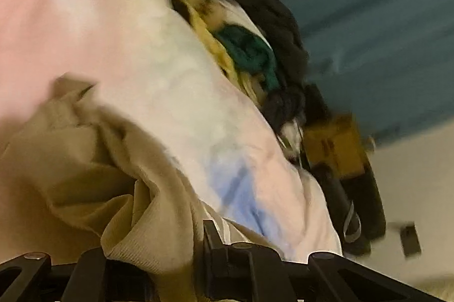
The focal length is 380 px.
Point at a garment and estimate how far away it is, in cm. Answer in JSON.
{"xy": [252, 56], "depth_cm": 114.5}
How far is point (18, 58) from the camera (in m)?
0.236
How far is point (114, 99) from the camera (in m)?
0.324
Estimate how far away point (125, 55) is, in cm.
36.7
